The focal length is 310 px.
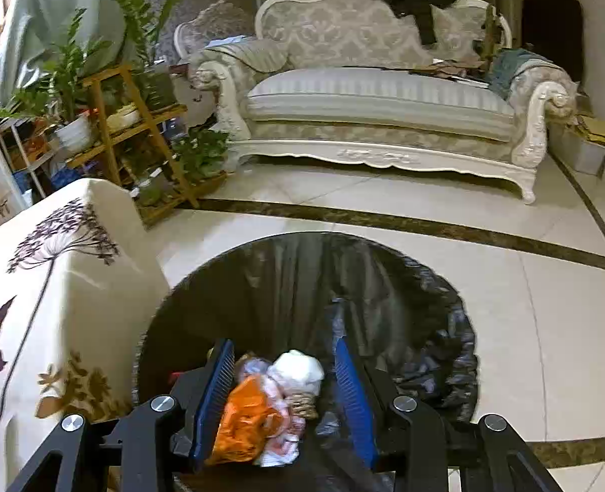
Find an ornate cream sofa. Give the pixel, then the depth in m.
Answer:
(374,105), 1.216 m

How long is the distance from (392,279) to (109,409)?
0.27 meters

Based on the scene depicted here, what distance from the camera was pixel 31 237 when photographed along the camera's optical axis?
259 millimetres

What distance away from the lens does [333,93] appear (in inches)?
48.95

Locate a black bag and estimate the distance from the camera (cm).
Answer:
[384,271], 29.4 cm

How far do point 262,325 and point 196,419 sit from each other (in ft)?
0.82

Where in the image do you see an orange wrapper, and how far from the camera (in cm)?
(246, 422), 20.9 cm

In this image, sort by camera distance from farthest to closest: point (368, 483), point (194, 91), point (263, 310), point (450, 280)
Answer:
1. point (194, 91)
2. point (450, 280)
3. point (263, 310)
4. point (368, 483)

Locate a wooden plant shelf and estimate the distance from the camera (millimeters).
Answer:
(133,130), 1058 millimeters

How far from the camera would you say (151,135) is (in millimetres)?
1159

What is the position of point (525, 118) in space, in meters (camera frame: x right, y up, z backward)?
(1.005, 0.589, -1.041)

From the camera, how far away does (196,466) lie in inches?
2.25

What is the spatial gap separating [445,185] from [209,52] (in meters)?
1.34

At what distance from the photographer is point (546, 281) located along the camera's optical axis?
0.90 m

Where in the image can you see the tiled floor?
(560, 347)

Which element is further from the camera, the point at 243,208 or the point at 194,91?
the point at 194,91

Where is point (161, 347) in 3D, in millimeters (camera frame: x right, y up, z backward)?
(-126, -90, -247)

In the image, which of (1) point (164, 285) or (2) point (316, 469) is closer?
(2) point (316, 469)

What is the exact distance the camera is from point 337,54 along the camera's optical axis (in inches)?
63.98

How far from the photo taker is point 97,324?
0.20 meters

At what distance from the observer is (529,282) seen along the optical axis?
2.976 feet

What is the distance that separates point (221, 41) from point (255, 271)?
8.927ft

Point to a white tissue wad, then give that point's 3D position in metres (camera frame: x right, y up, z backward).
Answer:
(296, 369), at (-0.004, -0.104, -0.249)
